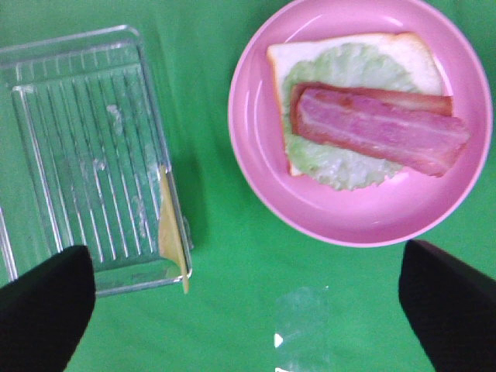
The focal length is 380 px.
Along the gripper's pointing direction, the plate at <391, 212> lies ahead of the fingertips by 0.191 m.
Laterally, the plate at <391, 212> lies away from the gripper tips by 0.127 m to the right.
